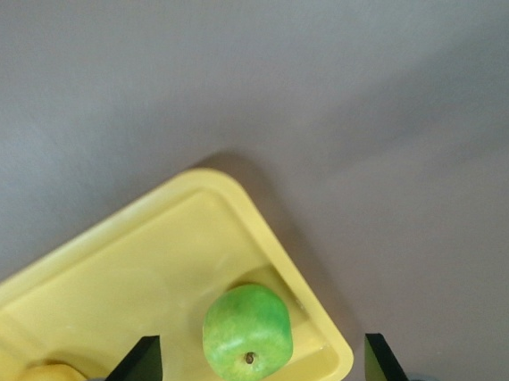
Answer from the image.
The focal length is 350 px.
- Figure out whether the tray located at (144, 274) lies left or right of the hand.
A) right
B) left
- B
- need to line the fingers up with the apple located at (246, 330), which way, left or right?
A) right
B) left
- B
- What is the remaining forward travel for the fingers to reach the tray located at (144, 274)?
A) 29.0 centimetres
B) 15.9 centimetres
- B
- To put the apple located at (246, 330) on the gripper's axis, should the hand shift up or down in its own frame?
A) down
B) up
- A
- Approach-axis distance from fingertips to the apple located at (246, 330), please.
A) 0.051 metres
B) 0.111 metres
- B
